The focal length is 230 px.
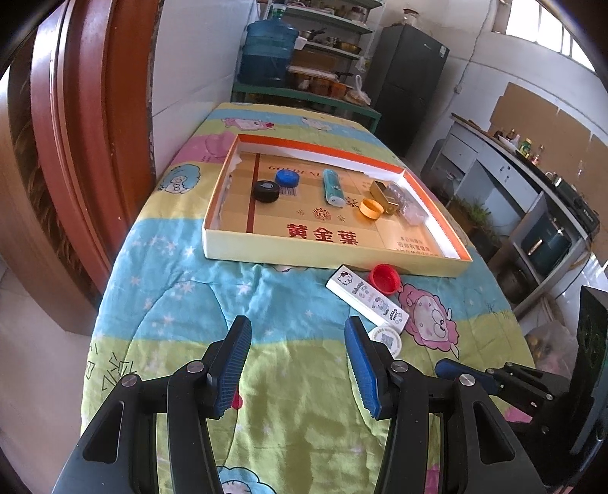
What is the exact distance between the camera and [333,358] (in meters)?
0.159

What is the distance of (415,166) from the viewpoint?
2179mm

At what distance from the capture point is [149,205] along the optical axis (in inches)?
8.59

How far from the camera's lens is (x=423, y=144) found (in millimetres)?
2022

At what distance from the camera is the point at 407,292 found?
21.8 centimetres

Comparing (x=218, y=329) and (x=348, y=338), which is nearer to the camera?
(x=348, y=338)

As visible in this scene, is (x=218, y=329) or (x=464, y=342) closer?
(x=218, y=329)

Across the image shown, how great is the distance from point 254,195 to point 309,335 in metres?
0.161

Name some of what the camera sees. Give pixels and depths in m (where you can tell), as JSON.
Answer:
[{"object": "gold lighter", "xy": [384, 192], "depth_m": 0.307}, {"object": "teal lighter", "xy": [333, 188], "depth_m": 0.283}, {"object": "orange cap", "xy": [371, 209], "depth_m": 0.292}, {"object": "orange-rimmed cardboard tray", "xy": [235, 250], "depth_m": 0.184}, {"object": "clear lighter", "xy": [407, 201]}, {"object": "cartoon quilt", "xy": [171, 304], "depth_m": 0.154}]

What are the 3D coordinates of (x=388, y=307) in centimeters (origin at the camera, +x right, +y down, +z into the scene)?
(7.6, 4.1, 18.7)

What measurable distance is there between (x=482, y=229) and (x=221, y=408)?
1.493m

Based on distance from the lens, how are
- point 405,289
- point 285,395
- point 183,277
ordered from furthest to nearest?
point 405,289 → point 183,277 → point 285,395

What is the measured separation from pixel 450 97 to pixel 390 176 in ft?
7.548

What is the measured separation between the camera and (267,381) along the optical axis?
137 mm

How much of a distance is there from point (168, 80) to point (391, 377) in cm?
40.1

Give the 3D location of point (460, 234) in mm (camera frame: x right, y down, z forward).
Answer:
(288, -46, 346)

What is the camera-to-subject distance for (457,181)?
4.294 ft

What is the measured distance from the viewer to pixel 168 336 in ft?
0.452
